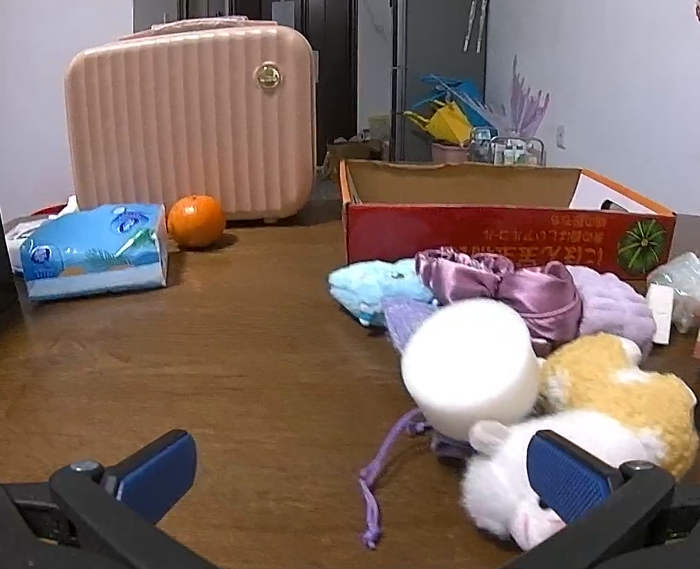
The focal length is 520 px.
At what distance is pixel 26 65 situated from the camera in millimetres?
2336

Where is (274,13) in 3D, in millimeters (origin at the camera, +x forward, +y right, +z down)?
(4259, -692, -2469)

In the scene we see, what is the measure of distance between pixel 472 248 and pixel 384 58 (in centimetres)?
451.2

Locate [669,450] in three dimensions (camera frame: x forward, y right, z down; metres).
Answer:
(0.180, 0.134, 0.068)

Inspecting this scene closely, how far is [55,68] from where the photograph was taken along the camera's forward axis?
2.366 metres

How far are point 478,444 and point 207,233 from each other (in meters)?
0.407

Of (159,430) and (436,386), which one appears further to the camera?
(159,430)

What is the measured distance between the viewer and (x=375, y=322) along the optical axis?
0.359 meters

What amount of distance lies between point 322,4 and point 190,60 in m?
4.363

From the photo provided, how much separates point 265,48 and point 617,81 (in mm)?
1334

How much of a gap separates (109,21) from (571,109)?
2.298 metres

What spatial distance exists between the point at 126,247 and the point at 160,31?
13.23 inches

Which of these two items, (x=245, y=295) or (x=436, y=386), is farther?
(x=245, y=295)

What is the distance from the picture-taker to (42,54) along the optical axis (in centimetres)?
232.4

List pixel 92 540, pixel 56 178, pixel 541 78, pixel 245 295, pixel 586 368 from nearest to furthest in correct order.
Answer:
pixel 92 540 < pixel 586 368 < pixel 245 295 < pixel 541 78 < pixel 56 178

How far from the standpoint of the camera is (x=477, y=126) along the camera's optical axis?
2.555 m

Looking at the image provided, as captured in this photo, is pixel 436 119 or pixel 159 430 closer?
pixel 159 430

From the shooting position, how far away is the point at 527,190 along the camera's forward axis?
2.113 ft

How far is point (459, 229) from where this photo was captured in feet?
1.417

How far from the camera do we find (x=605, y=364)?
0.227 metres

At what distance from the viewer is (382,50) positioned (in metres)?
4.425

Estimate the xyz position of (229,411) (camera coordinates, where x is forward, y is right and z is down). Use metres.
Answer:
(0.284, -0.068, 0.071)

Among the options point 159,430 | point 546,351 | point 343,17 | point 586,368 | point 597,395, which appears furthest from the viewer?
point 343,17
